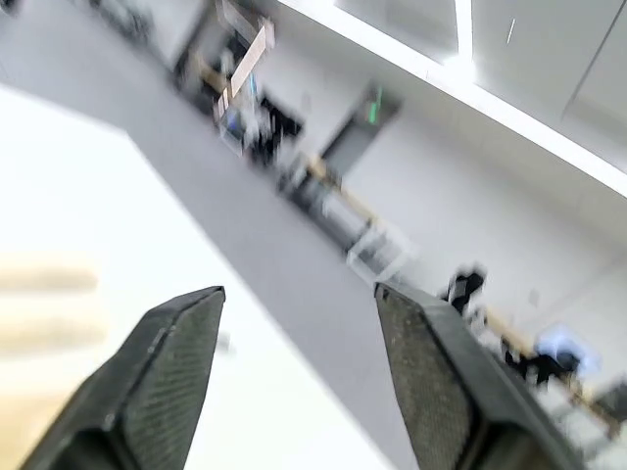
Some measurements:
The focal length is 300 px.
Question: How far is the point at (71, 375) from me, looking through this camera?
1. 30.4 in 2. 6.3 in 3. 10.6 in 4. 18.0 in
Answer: 3

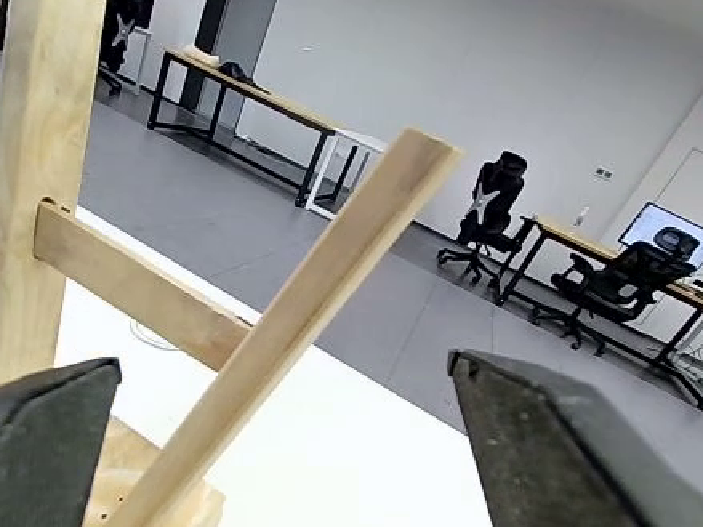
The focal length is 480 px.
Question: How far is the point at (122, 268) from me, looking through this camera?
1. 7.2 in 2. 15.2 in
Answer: 1

